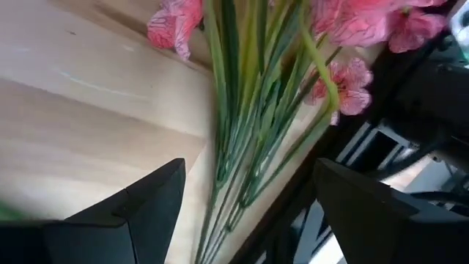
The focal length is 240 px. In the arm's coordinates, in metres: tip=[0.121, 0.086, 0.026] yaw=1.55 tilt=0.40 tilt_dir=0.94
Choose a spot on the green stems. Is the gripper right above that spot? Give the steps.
Green stems: pixel (234, 139)
Where the gripper would land: (236, 137)
Offset right in the picture ≈ -0.001 m
Offset up in the picture ≈ -0.001 m
Picture right, in the arm's axes = (cos(yaw), sin(yaw)) = (cos(1.55), sin(1.55)) = (0.021, 1.000)
Picture up, in the arm's axes = (-sin(yaw), cos(yaw)) = (-1.000, 0.021)
Move = offset right · picture right + offset up · picture up = -0.001 · (0.021, 1.000) + (-0.001) · (-1.000, 0.021) = (0.001, -0.001) m
Goal = tip + move = (0.121, 0.086) + (0.001, -0.001) = (0.122, 0.085) m
Distance to move = √(0.001² + (-0.001)²) = 0.001 m
Lined up (within 0.02 m)? 0.001 < 0.02, so yes
